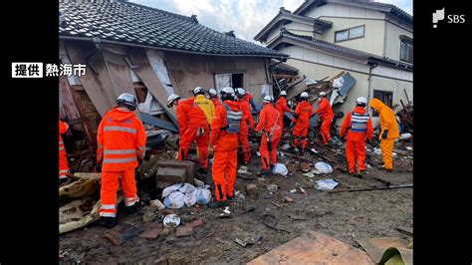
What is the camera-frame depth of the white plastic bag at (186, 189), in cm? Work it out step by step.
Opposite edges: (178, 188), (195, 188)
Actual size parallel to the image plane ≈ 30.0 cm
Apparent size = 195 − 178 = 17 px
Focal length ≈ 270 px
Distance = focal length × actual size ÷ apparent size = 270 × 30.0 ÷ 17 = 476.5 cm
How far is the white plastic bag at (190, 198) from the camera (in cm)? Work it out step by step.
Opposite edges: (193, 190), (193, 205)
Actual size parallel to the image plane ≈ 26.8 cm
Apparent size = 205 − 190 = 15 px
Distance = focal length × actual size ÷ apparent size = 270 × 26.8 ÷ 15 = 482.4 cm
